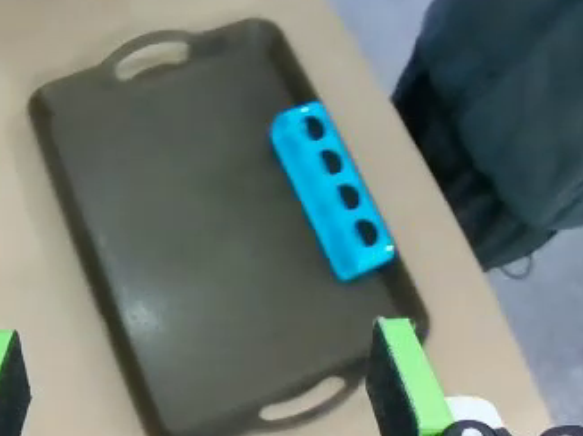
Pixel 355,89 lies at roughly 0.715 m from the camera.
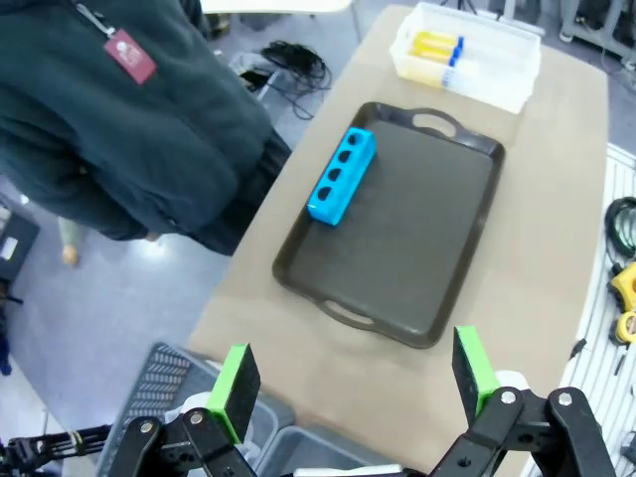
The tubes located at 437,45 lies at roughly 0.684 m from the camera.
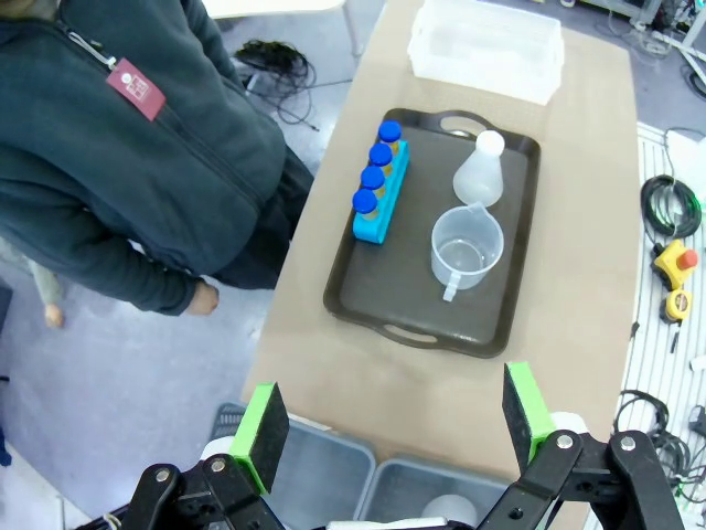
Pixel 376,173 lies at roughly 0.596 m from the camera.
